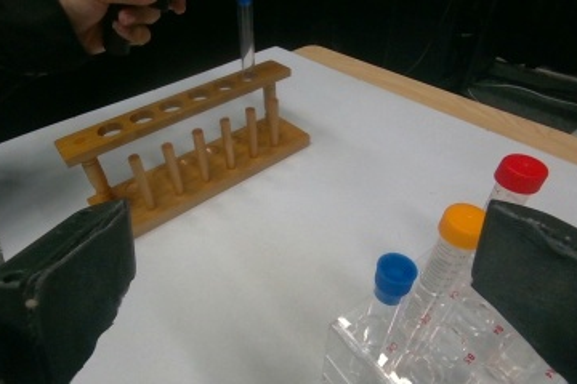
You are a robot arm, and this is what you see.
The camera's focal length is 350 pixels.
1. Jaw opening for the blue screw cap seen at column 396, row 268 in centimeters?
1.5
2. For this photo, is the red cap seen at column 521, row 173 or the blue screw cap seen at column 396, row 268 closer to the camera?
blue screw cap
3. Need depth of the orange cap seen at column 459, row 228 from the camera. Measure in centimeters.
15.6
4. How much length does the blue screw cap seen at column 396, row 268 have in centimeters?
2.1
